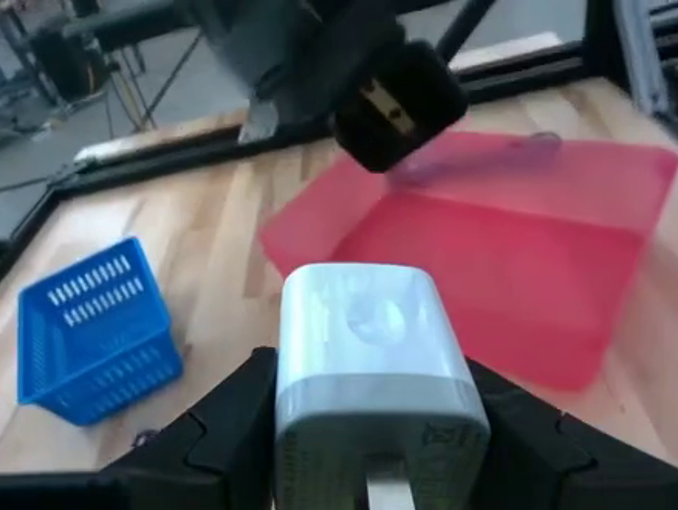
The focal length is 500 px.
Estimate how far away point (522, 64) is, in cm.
61.7
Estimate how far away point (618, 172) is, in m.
0.367
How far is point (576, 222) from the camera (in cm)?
40.6
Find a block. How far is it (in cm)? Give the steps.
Location: (372, 365)
Opposite edges: (276, 410), (483, 410)
Span in pixels = 483 - 276 = 207 px
Actual span ≈ 3.0 cm
Depth = focal length * actual span / span in pixels = 500 * 3.0 / 207 = 7.2 cm
